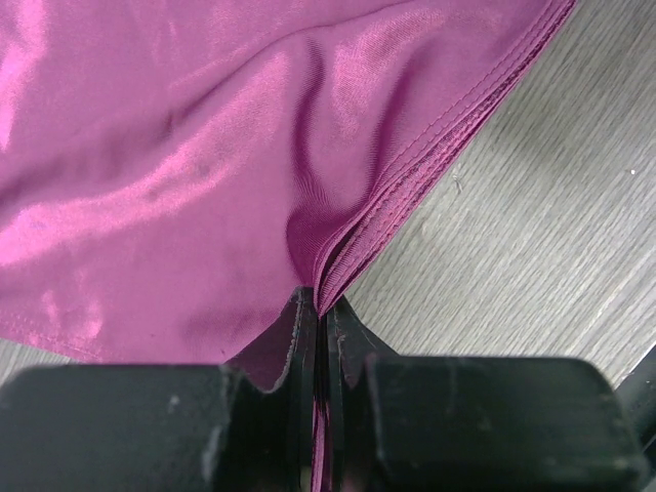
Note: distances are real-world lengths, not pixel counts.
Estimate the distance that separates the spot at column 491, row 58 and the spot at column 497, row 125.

Approximately 2.8cm.

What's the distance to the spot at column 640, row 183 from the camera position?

Around 16.9cm.

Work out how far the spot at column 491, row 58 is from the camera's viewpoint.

That's 15.3cm.

